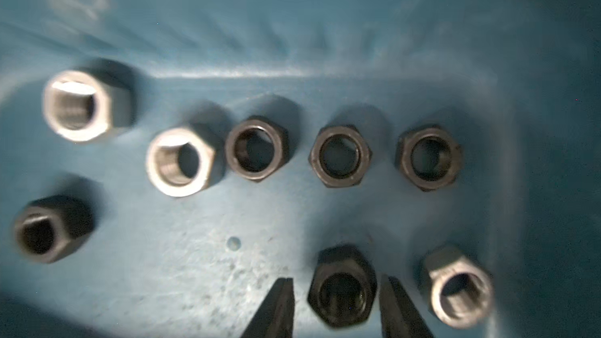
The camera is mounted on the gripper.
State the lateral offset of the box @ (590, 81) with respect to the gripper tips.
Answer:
Seen from the wrist camera, the box @ (590, 81) is offset from the fingertips by 6.2 centimetres right.
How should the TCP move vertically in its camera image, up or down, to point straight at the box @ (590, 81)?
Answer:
To point straight at the box @ (590, 81), the robot's hand shifts in its camera picture up.
